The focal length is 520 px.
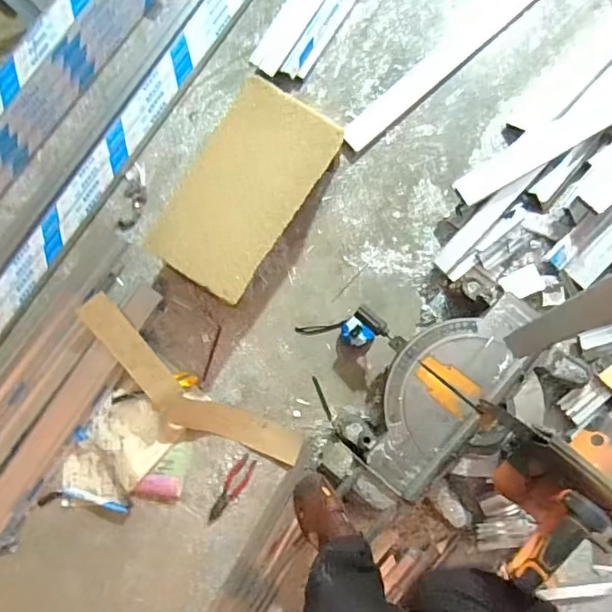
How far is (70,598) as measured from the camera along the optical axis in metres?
1.196

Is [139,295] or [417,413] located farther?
[139,295]

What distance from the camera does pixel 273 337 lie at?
1.261m

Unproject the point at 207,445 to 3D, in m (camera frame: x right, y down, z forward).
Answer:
(-0.237, 0.336, 1.225)

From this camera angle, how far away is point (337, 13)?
1.321 metres

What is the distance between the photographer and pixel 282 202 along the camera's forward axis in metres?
1.119

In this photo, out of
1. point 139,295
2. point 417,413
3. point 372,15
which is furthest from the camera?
point 372,15

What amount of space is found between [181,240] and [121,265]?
269mm

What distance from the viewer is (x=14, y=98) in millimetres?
1193

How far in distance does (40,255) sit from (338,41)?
927 mm

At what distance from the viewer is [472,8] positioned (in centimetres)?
133.2

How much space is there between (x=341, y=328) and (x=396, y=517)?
1.435 feet

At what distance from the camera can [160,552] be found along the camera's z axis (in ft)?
3.920

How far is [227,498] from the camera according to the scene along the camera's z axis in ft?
3.981

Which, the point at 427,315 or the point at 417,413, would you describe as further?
the point at 427,315

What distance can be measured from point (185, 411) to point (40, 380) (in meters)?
0.359

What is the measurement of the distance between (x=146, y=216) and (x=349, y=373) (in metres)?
0.652

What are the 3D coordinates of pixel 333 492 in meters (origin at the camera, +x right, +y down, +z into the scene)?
(0.058, 0.398, 1.095)

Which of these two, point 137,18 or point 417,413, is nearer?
point 417,413

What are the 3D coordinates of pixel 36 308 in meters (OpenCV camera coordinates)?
(-0.661, 0.006, 1.247)

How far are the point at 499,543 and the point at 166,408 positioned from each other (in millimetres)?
823

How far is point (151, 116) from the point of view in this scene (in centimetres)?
131.4

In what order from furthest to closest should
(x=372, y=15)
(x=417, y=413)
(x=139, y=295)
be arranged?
(x=372, y=15) → (x=139, y=295) → (x=417, y=413)
